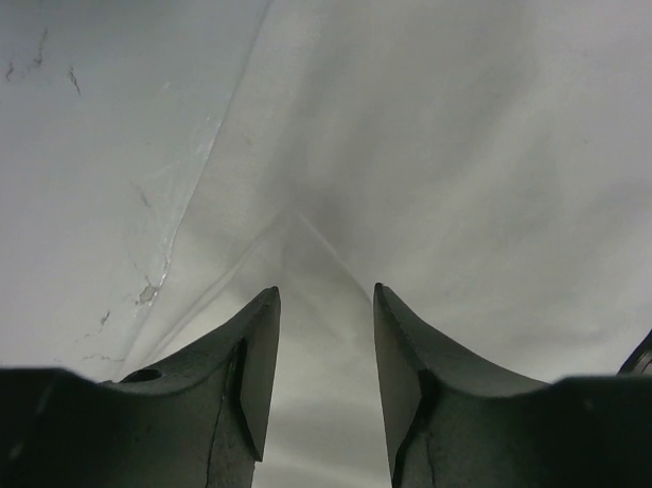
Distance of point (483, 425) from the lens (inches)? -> 1.8 inches
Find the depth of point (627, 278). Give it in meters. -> 0.177 meters
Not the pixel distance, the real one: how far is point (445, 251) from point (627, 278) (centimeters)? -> 8.3 centimeters
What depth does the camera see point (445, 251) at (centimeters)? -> 17.0 centimeters
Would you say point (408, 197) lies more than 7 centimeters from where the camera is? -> yes
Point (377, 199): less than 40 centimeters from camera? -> yes
